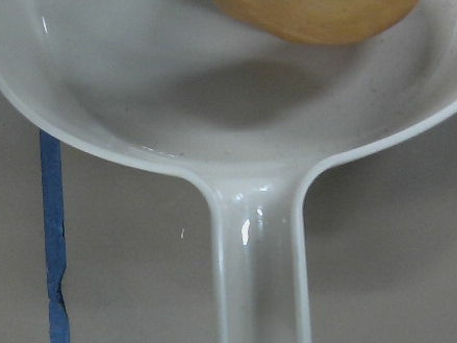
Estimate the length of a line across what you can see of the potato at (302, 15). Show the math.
True size ≈ 7.5 cm
Opposite edges: (228, 15), (406, 15)
Size in the image = 406 − 228 = 178 px
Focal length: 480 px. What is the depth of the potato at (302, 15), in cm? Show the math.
Depth = focal length × true size / size in the image = 480 × 7.5 / 178 = 20.2 cm
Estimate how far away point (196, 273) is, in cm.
23.3
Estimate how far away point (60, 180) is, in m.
0.238
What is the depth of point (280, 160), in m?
0.220
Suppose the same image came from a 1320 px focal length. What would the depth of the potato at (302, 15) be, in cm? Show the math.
Depth = focal length × true size / size in the image = 1320 × 7.5 / 178 = 55.6 cm
